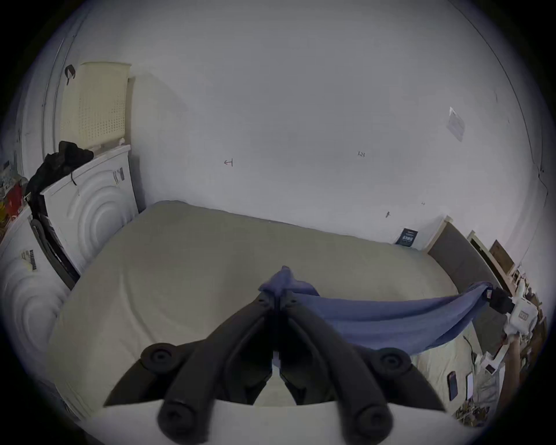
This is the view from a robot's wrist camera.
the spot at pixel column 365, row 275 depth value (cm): 67
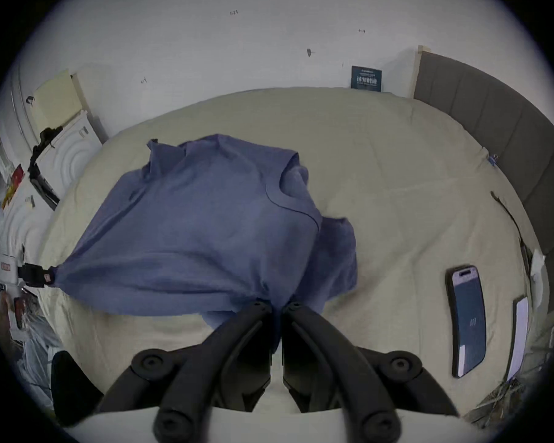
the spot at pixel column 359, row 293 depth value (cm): 15
